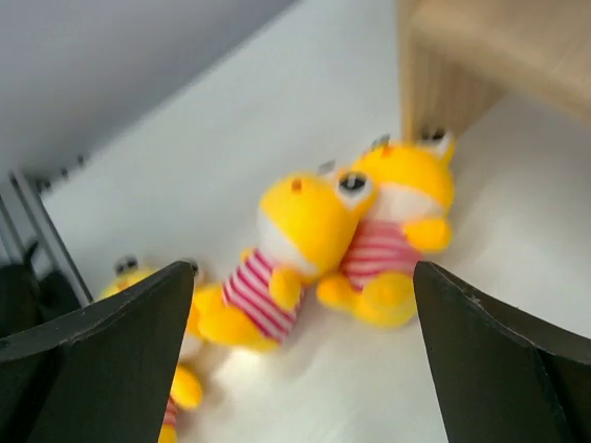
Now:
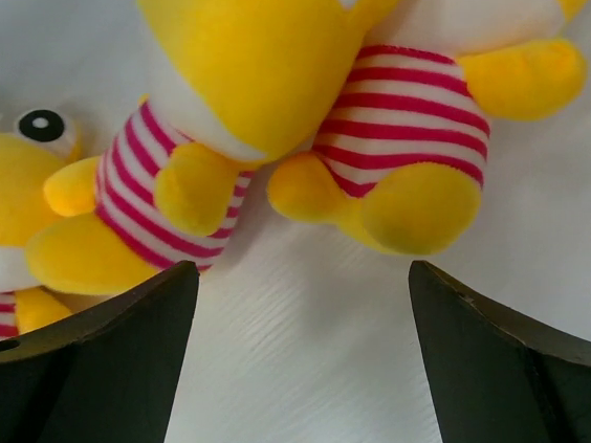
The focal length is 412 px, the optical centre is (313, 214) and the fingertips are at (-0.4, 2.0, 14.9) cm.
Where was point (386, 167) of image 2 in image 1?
[373, 275]
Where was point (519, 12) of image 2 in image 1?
[423, 207]
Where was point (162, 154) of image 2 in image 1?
[267, 271]
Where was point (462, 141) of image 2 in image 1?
[406, 260]
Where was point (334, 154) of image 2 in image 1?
[349, 272]
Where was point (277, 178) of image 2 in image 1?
[321, 285]
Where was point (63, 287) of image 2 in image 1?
[219, 340]
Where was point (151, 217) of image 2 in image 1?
[261, 304]
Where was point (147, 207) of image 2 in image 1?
[258, 299]
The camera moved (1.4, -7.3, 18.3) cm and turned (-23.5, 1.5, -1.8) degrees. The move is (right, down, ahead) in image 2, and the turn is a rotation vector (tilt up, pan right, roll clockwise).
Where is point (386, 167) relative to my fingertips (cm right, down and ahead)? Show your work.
In image 1: (373, 275)
Lens distortion: small
With the camera's turn undone = (373, 275) rotated by (23.5, -1.5, 1.8) degrees = (364, 105)
Parallax in y = 105 − 167 = -62 px
Pixels from centre = 105 − 214 = -109 px
Depth = (focal length × move down − pixels from centre × move ahead) ÷ parallax = (412 × (-7.3) − (-109) × 18.3) ÷ (-62) = (-3007.6 − (-1994.7)) ÷ (-62) = -1012.9 ÷ (-62) = 16.3 cm
Right of the camera = (x − centre x) × depth ÷ focal length = (386 − 313) × 16.3 ÷ 412 = 2.9 cm
Down from the camera = (y − centre y) × depth ÷ focal length = (167 − 214) × 16.3 ÷ 412 = -1.9 cm
Offset = (right, down, depth) − fingertips = (2.9, -1.9, 16.3) − (-0.4, 2.0, 14.9) = (3.3, -3.9, 1.4) cm
Between the fingers? no
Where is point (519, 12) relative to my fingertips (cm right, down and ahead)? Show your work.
In image 1: (423, 207)
Lens distortion: small
With the camera's turn undone = (423, 207) rotated by (23.5, -1.5, 1.8) degrees = (424, 31)
Parallax in x = 424 − 519 = -95 px
Pixels from centre = 424 − 313 = 111 px
Depth = (focal length × move right − pixels from centre × move ahead) ÷ parallax = (412 × 1.4 − 111 × 18.3) ÷ (-95) = (576.8 − 2031.3) ÷ (-95) = -1454.5 ÷ (-95) = 15.3 cm
Right of the camera ≈ 7.8 cm
Down from the camera ≈ -7.6 cm
Offset = (right, down, depth) − fingertips = (7.8, -7.6, 15.3) − (-0.4, 2.0, 14.9) = (8.2, -9.6, 0.4) cm
Between the fingers? no
